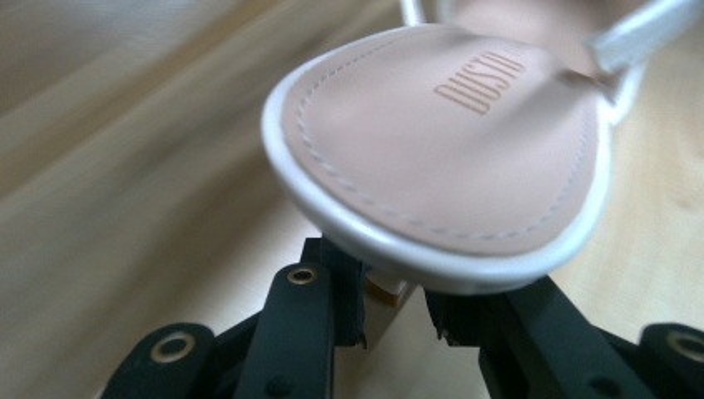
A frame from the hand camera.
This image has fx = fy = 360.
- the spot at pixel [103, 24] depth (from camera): 15.7 cm
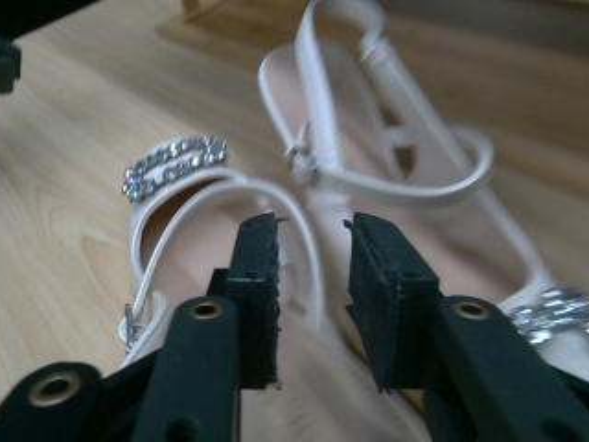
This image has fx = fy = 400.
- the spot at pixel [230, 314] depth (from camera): 6.9 cm
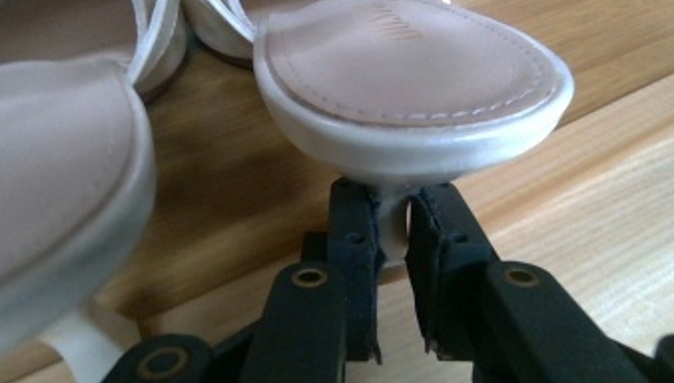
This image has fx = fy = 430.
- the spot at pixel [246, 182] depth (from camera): 14.6 cm
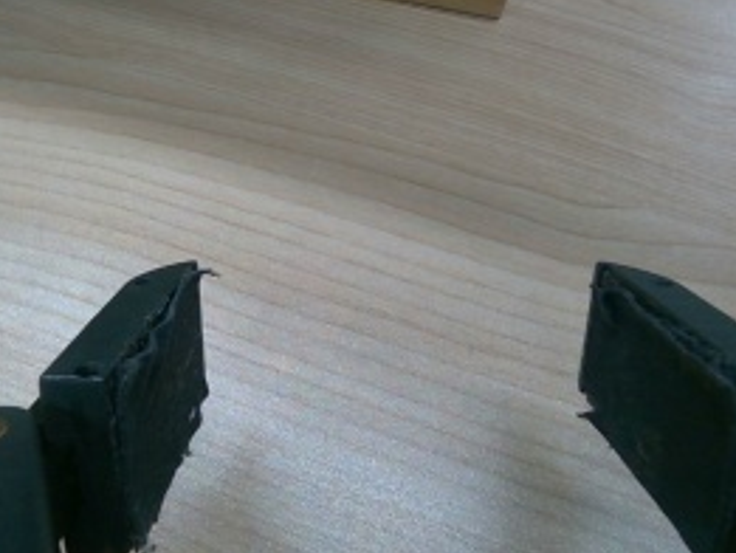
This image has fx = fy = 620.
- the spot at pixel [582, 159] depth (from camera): 16.2 cm
